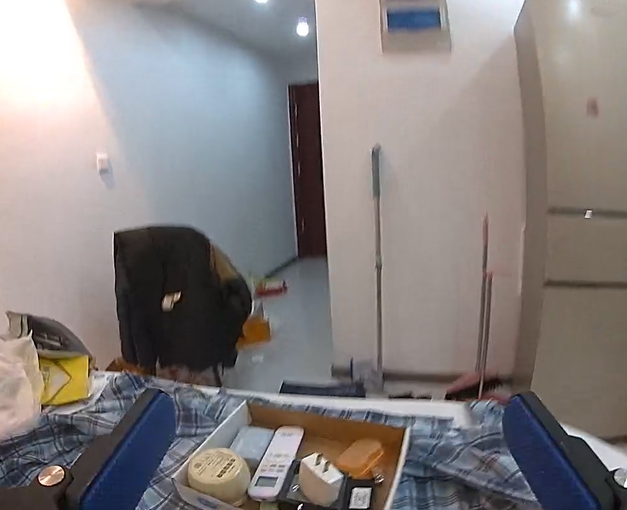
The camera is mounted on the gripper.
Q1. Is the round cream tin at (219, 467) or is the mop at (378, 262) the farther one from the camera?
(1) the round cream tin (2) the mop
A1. 2

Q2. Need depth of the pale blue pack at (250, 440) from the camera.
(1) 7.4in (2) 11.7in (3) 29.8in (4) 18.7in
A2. 4

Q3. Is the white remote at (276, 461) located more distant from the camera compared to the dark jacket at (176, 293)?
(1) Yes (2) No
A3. 2

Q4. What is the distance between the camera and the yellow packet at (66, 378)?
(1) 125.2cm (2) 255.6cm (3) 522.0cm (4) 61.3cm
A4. 4

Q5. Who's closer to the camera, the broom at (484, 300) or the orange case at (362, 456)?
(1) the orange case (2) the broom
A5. 1

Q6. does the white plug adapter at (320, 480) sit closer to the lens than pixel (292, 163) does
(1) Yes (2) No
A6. 1

